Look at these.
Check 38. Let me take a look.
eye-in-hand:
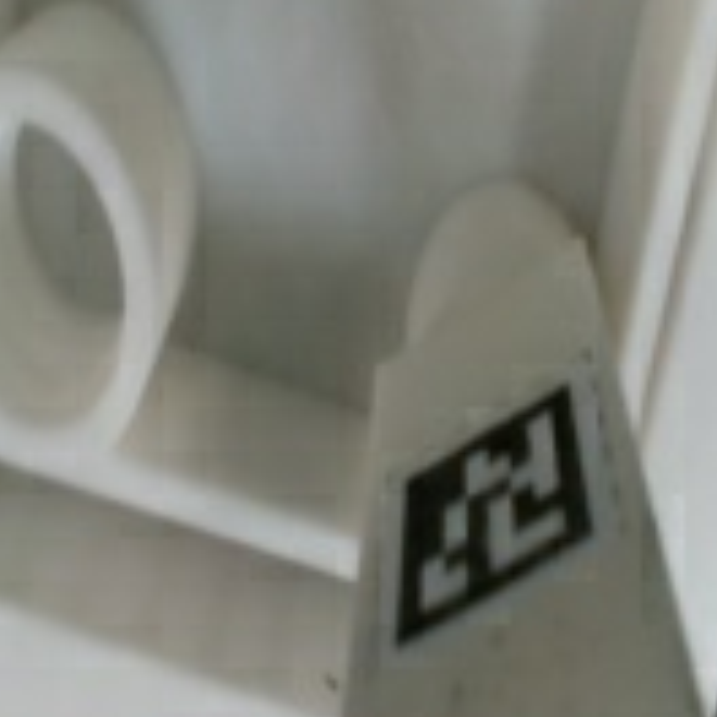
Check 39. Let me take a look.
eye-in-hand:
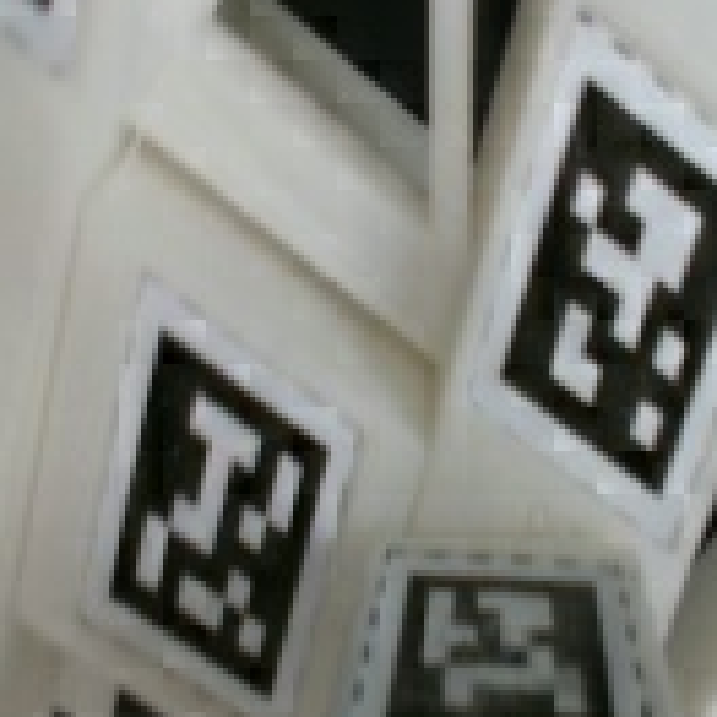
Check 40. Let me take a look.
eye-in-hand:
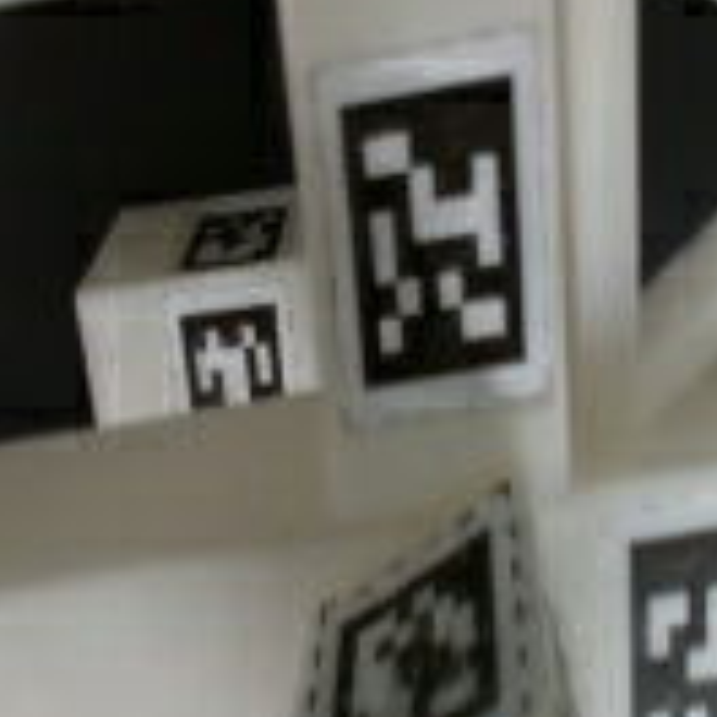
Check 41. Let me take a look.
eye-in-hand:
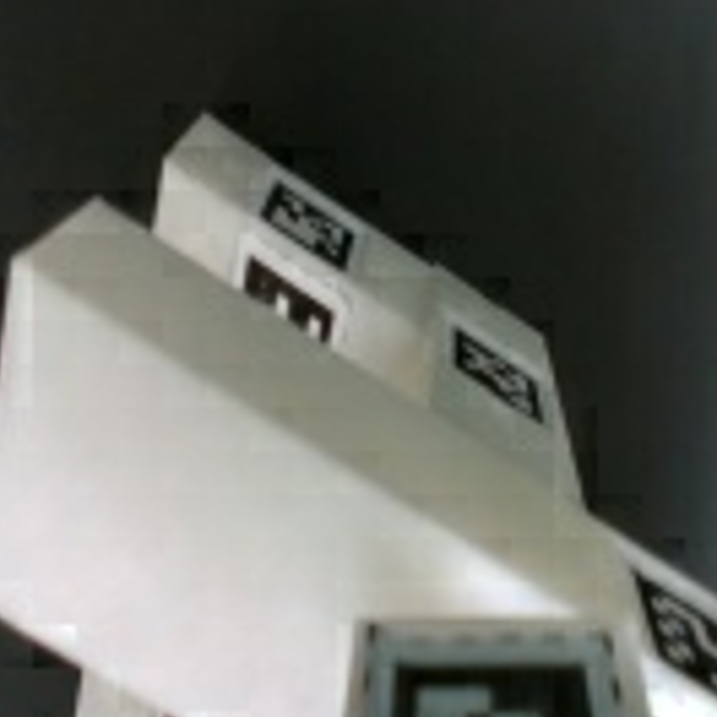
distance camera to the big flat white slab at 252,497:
123 millimetres.
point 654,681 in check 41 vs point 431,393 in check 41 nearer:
Point 654,681 in check 41.
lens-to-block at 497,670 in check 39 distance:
73 millimetres.
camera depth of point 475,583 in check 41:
123 millimetres.
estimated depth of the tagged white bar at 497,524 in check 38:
87 millimetres.
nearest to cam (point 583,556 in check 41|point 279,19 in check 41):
Point 583,556 in check 41.
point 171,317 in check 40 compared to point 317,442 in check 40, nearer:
Point 317,442 in check 40.
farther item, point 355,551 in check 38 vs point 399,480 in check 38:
Point 355,551 in check 38.
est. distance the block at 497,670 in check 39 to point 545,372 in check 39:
26 millimetres.
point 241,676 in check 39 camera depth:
104 millimetres.
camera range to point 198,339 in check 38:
152 millimetres.
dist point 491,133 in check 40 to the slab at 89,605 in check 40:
62 millimetres.
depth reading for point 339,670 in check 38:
140 millimetres.
